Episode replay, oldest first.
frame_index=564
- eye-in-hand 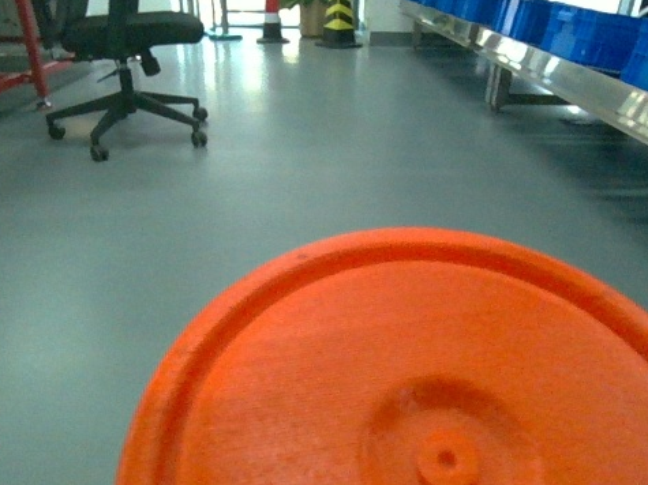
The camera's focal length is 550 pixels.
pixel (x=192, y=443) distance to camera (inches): 3.1
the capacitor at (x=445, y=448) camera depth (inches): 3.0
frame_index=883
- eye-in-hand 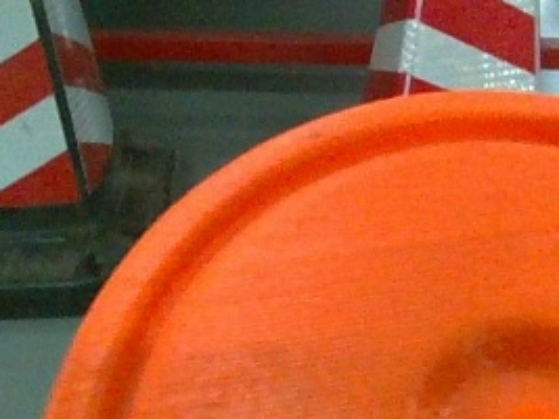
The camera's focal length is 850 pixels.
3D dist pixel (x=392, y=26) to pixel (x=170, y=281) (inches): 36.5
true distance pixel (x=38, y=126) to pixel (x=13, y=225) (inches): 5.1
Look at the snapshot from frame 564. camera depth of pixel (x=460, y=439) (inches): 3.0
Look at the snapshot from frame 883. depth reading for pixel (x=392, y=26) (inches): 38.6
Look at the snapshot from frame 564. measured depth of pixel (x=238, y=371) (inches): 3.4
